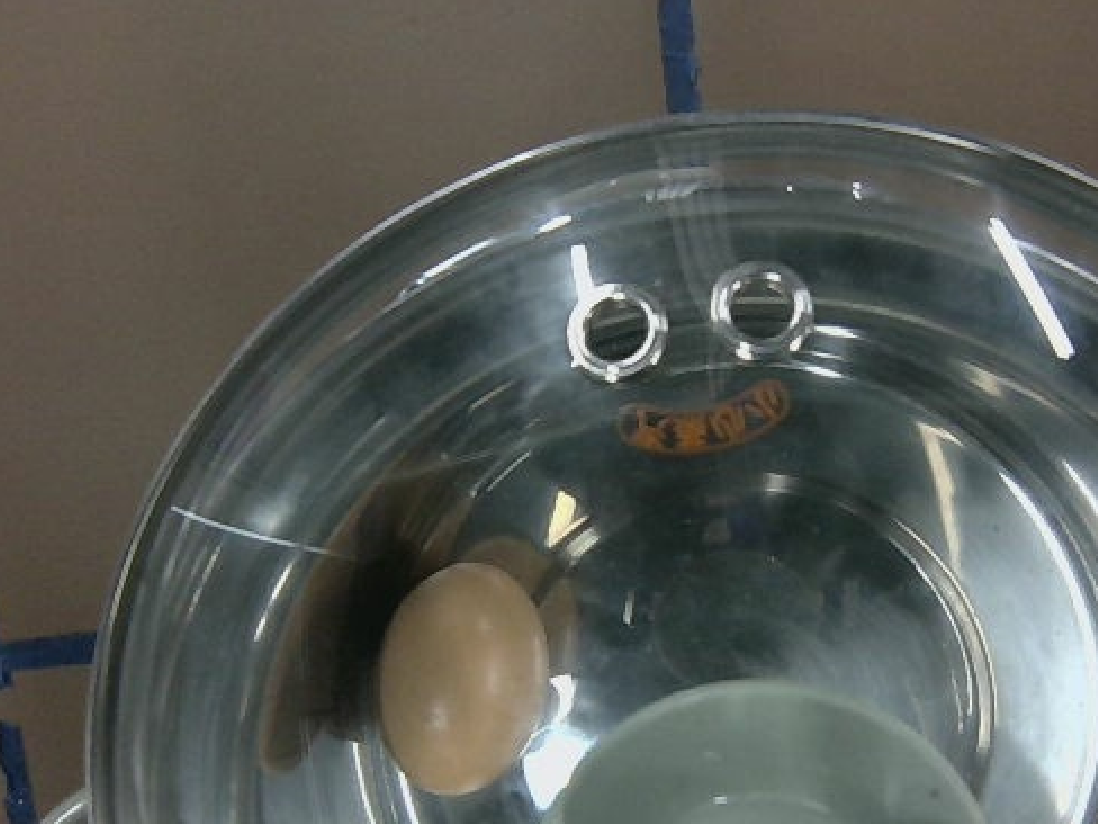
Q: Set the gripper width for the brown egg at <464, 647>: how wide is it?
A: 4 centimeters
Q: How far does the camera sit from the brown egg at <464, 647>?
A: 25 centimeters
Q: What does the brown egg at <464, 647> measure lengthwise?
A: 6 centimeters
